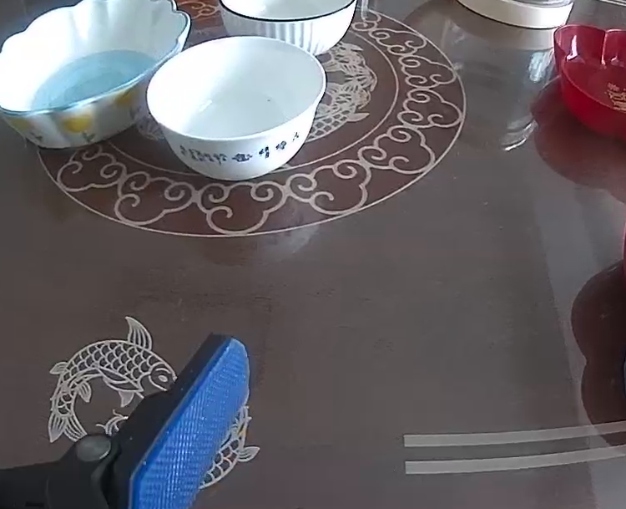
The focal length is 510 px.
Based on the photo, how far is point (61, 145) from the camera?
0.337 meters

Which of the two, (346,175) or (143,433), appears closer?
(143,433)

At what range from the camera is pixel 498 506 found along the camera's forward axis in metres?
0.203

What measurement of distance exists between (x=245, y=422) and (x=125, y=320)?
0.287 ft

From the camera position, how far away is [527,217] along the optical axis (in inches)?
12.14

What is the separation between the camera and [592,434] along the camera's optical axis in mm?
218

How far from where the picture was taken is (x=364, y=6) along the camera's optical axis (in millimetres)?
487

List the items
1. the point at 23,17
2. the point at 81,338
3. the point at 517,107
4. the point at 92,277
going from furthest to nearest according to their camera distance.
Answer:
the point at 23,17 → the point at 517,107 → the point at 92,277 → the point at 81,338

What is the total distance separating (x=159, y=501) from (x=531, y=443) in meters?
0.198

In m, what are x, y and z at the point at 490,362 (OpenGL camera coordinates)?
(0.088, -0.057, -0.248)

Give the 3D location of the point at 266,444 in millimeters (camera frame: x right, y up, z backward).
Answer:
(-25, -87, -228)

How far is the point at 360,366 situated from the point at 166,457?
0.176m

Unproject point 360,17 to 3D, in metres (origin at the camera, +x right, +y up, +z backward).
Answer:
(0.040, 0.233, -0.470)

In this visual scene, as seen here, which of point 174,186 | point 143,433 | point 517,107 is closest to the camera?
point 143,433

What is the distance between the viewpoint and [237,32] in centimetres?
36.7

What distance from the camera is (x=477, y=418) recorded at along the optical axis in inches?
9.07

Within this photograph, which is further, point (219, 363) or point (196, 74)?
point (196, 74)

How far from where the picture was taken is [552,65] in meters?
0.429

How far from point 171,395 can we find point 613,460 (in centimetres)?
21.8

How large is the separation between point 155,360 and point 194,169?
11.8 cm

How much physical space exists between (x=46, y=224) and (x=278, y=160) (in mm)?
163

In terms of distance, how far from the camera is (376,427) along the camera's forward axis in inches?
9.10

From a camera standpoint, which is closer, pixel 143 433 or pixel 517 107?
pixel 143 433
